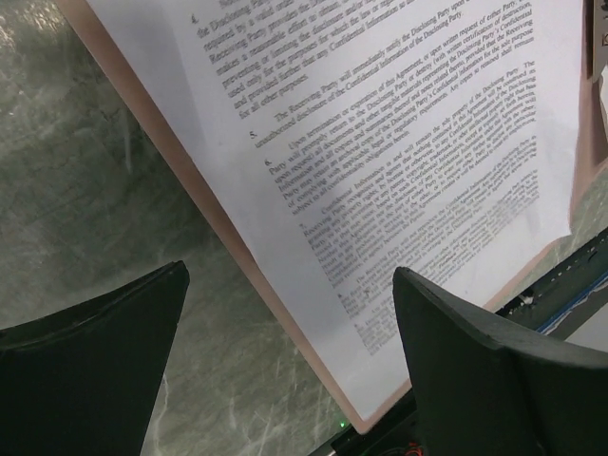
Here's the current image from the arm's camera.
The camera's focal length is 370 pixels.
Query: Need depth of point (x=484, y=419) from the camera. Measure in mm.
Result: 75
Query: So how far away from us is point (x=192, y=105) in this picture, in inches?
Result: 6
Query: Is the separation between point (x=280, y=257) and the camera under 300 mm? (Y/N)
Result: Y.
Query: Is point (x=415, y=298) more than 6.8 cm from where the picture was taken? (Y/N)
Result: Y.
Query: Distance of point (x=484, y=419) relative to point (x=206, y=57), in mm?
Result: 149
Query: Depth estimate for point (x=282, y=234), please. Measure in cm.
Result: 19
